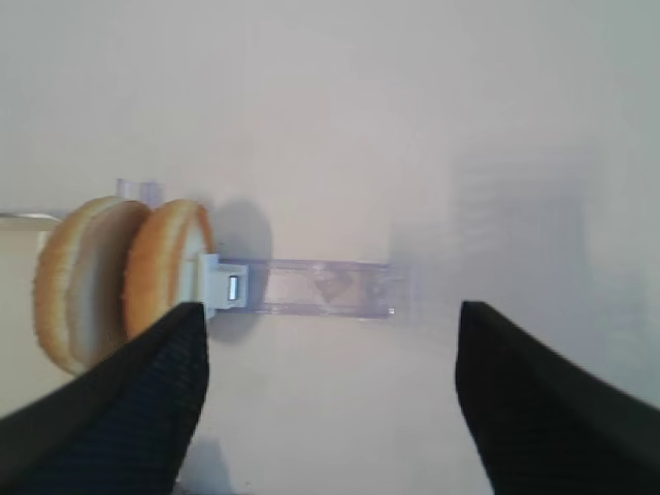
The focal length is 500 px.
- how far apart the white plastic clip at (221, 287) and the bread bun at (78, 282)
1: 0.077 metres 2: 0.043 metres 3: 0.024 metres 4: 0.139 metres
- 1
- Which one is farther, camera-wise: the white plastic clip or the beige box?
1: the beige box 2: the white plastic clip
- 1
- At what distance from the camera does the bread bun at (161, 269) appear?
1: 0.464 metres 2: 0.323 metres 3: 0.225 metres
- 3
